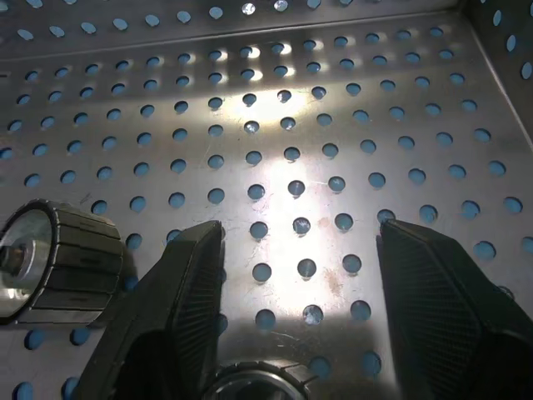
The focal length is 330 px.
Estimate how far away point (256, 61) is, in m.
0.150
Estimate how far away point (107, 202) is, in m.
0.123
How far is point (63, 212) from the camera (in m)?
0.091
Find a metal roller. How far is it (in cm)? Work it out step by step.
Location: (60, 250)
Opposite edges: (61, 204), (61, 323)
Span in the image = 323 − 204 = 119 px
True span ≈ 3.3 cm
Depth = focal length × true span / span in the image = 330 × 3.3 / 119 = 9.2 cm
